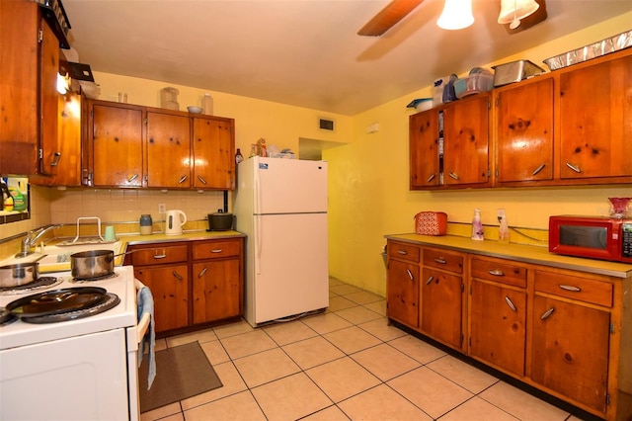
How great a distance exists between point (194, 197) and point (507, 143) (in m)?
3.07

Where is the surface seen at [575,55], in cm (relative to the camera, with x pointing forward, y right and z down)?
(194, 167, -100)

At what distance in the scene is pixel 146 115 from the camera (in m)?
2.84

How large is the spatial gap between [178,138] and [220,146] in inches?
16.3

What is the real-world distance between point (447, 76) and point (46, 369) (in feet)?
11.3

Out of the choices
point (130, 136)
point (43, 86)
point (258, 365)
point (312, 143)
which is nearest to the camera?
point (43, 86)

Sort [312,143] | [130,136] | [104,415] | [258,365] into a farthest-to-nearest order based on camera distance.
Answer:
[312,143], [130,136], [258,365], [104,415]

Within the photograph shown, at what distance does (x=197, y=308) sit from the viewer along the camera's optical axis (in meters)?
2.90

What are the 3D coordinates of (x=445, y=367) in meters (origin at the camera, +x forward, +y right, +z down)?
(2.31, 0.99, 1.20)

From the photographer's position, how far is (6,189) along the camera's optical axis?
5.51 ft

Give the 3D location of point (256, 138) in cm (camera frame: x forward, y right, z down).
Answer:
(374, -74, -89)

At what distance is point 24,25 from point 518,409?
10.5 ft

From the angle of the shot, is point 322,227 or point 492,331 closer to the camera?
point 492,331

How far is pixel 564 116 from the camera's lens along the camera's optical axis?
200 centimetres

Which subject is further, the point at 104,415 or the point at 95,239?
the point at 95,239

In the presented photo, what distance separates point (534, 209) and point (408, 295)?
1266 millimetres

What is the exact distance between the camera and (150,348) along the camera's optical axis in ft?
4.28

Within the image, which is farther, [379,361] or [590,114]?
[379,361]

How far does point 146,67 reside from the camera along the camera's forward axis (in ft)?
9.25

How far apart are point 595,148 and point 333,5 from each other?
1871mm

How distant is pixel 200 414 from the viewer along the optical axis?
1811 millimetres

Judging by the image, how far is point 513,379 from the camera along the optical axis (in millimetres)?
2078

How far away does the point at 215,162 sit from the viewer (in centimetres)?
319
